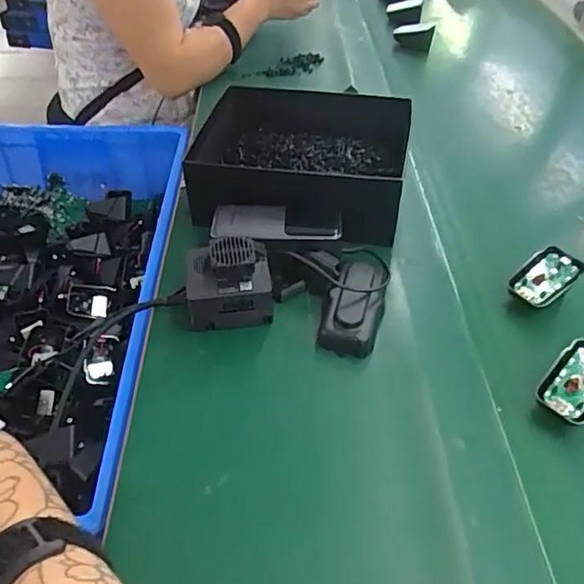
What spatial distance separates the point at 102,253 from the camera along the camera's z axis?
2.686 feet

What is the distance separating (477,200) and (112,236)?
0.725 m

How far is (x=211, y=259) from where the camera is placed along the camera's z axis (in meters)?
0.509

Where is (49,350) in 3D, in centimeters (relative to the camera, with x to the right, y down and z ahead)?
(-29.0, 6.9, 64.9)

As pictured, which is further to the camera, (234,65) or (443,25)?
(443,25)

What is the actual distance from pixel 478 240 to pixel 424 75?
367 millimetres

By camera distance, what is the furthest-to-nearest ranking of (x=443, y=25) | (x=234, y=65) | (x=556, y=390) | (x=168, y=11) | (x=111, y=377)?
(x=443, y=25), (x=234, y=65), (x=168, y=11), (x=111, y=377), (x=556, y=390)

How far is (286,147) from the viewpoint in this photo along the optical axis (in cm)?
67.2

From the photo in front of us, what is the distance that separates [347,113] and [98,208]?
403mm

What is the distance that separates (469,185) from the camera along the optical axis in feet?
3.660

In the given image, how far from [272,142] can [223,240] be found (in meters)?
0.218

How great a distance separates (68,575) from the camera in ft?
0.751

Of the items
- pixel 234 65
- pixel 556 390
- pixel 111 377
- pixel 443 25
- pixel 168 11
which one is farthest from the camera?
pixel 443 25

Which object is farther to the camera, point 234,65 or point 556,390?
point 234,65

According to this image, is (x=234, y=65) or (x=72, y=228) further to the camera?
(x=234, y=65)

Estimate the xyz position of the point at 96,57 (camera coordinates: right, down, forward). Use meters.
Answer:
(-0.337, -0.406, 0.937)

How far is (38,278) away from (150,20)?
16.57 inches

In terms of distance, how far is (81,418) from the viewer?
2.122 feet

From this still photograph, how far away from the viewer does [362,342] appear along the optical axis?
0.493 meters

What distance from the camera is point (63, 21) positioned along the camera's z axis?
2.980ft

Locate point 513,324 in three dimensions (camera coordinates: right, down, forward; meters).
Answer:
(0.218, 0.032, 0.561)

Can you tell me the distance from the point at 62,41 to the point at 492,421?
916 millimetres

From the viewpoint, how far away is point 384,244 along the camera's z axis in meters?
0.597
